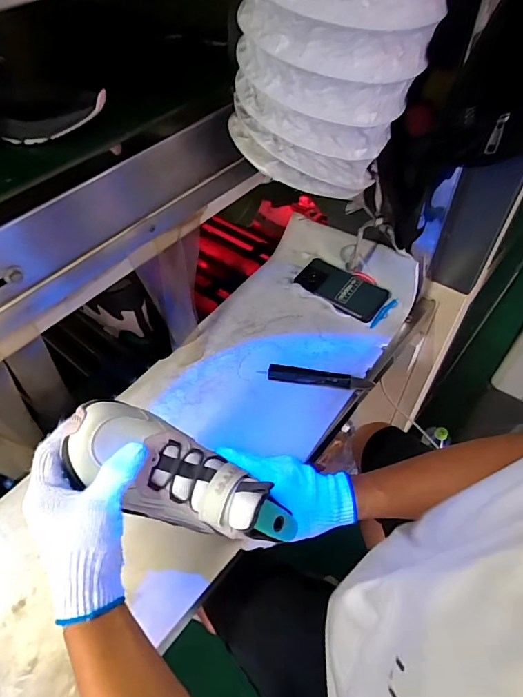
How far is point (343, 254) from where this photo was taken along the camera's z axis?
800 mm

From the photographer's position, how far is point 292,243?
84.3 cm

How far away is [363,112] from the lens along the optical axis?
45.4 cm

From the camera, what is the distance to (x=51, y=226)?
469 mm

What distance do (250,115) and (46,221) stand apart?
269mm

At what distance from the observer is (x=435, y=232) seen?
744 millimetres

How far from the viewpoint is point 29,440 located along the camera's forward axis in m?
0.583

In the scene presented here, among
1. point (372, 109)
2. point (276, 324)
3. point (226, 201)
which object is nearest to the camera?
point (372, 109)

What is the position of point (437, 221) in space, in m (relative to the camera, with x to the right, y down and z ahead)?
(0.317, -0.228, 0.752)

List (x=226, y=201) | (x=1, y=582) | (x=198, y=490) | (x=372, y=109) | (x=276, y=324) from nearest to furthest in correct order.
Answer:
(x=198, y=490) < (x=372, y=109) < (x=1, y=582) < (x=226, y=201) < (x=276, y=324)

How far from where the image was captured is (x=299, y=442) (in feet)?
2.049

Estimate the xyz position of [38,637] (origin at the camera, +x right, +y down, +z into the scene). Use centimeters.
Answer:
(-25.6, 33.2, 47.9)

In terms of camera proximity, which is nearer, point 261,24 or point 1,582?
point 261,24

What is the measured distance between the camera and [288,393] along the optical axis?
0.668 m

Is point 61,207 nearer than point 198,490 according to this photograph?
No

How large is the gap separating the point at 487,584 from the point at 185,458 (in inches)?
10.83

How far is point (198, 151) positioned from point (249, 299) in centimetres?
27.9

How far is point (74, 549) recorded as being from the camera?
0.344 metres

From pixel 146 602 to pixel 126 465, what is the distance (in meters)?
0.227

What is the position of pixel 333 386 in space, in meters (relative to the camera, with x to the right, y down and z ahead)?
(0.113, 0.060, 0.656)

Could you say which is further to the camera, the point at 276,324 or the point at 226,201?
the point at 276,324

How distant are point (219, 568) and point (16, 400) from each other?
13.78 inches

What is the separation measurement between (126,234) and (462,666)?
532 millimetres
